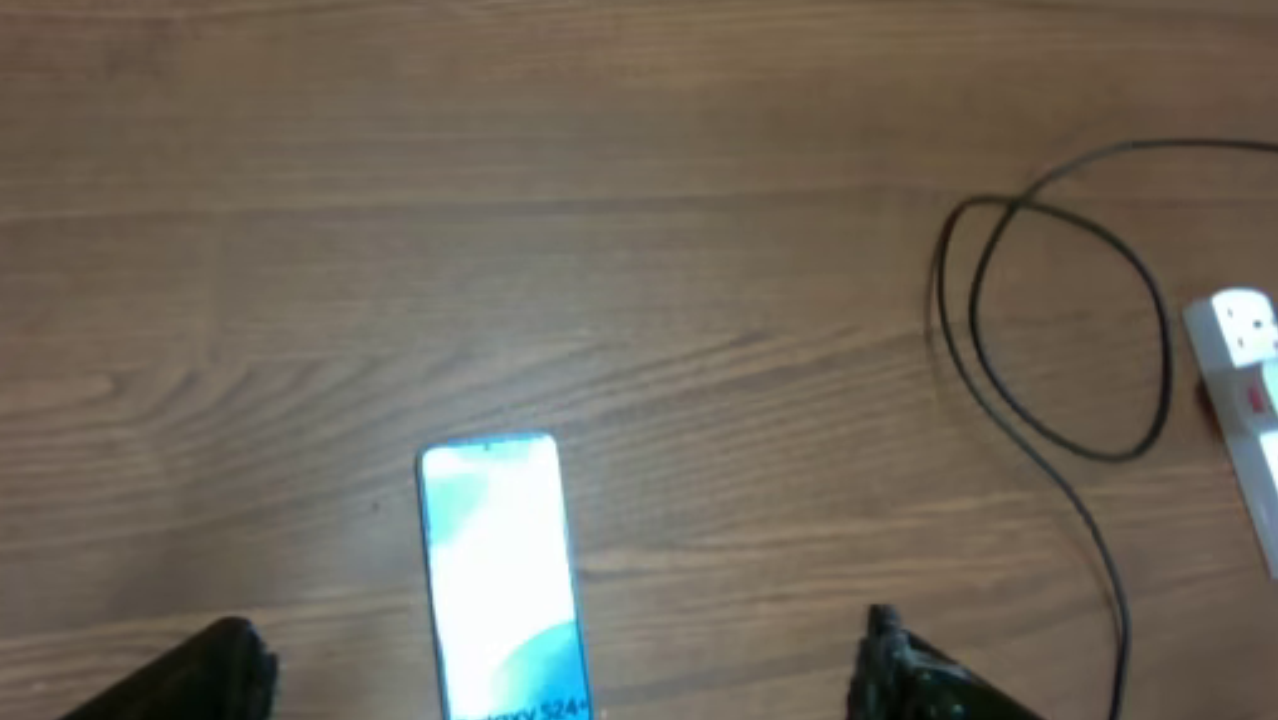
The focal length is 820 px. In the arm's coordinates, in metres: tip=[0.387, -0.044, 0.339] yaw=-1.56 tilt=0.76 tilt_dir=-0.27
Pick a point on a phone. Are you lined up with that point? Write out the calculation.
Phone: pixel (509, 640)
Spot straight below the gripper: (387, 612)
Offset right in the image ≈ 0.063 m
Offset up in the image ≈ -0.014 m
Image right, in the arm's axes = (cos(yaw), sin(yaw)) = (cos(-1.56), sin(-1.56)) = (0.011, -1.000)
Image up, in the arm's axes = (-sin(yaw), cos(yaw)) = (1.000, 0.011)
Move = offset right * image right + offset up * image up = 0.063 * (0.011, -1.000) + (-0.014) * (1.000, 0.011) = (-0.013, -0.063) m
Goal = tip + move = (0.387, -0.044) + (-0.013, -0.063) = (0.374, -0.107) m
Length of the move = sqrt((-0.013)^2 + (-0.063)^2) = 0.064 m
Lined up (within 0.02 m)? 0.064 >= 0.02, so no
